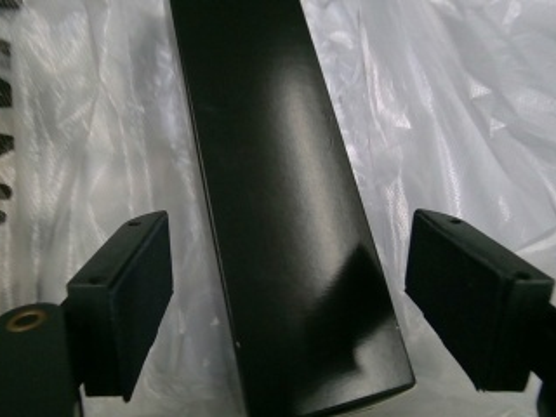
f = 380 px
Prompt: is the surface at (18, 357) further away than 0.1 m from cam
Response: No.

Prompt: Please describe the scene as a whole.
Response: A long, dark object with a shiny surface lies on crinkled, translucent plastic. Two gripper jaws are visible, one on either side of the object. Light reflects off the object's surface, and part of a dark pattern can be seen along the left edge of the view.

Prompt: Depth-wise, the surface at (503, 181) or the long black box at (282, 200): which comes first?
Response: The long black box at (282, 200).

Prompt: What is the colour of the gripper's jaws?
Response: Black

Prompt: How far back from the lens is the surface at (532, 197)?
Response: Approximately 0.177 m.

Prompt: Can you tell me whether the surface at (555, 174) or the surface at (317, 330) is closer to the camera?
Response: The surface at (317, 330).

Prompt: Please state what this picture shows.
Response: The picture shows a long, glossy black object, resembling a box, lying on clear plastic sheeting between the two jaws of a gripper.

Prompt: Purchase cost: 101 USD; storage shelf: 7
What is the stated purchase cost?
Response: The stated purchase cost is 101 USD.

